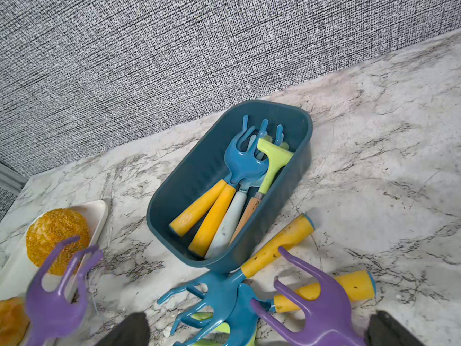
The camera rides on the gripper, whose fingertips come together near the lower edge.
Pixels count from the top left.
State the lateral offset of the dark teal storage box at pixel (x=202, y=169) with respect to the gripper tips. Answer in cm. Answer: Probably 9.2 cm left.
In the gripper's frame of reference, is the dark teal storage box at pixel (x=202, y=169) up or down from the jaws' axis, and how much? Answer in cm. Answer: The gripper should go 4.5 cm down.
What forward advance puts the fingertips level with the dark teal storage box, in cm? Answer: 29.2 cm ahead.
